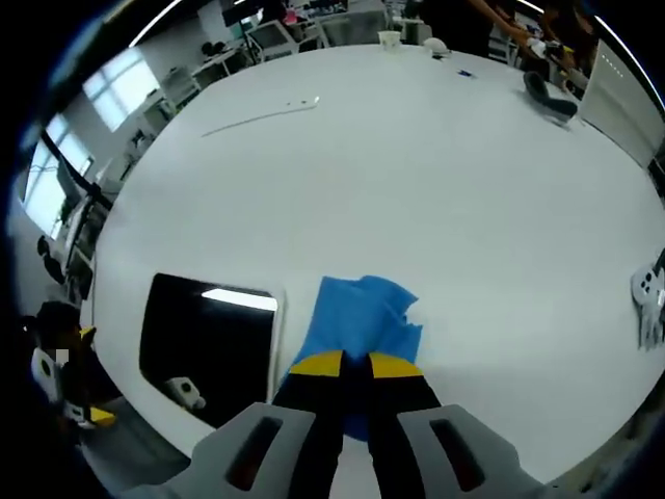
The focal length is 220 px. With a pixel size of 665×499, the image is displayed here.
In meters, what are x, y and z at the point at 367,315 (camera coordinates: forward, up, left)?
(0.110, -0.032, -0.011)

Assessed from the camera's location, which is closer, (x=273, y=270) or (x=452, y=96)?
(x=273, y=270)

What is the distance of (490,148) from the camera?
24.5cm

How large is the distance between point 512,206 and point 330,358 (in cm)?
25.6

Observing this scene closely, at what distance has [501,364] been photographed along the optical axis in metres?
0.141

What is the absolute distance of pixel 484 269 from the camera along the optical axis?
180 millimetres

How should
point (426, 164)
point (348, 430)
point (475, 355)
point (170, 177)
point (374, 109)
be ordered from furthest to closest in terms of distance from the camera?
point (170, 177) → point (374, 109) → point (426, 164) → point (475, 355) → point (348, 430)

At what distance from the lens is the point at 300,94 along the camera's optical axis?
0.380 m

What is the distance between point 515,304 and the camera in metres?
0.160

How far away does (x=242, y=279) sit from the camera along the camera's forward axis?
21.1cm

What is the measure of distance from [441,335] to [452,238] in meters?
0.094

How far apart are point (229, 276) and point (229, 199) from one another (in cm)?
11.7

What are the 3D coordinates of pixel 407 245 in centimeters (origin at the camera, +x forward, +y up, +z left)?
(20.2, 0.8, -5.9)

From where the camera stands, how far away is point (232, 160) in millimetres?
306

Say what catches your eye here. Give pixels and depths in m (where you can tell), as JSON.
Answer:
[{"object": "blue cleaning cloth", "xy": [358, 317], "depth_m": 0.111}, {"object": "mirror", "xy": [208, 343]}]

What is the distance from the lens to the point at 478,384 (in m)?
0.139

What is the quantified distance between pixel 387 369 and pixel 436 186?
20.6 cm

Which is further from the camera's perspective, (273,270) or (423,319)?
(273,270)
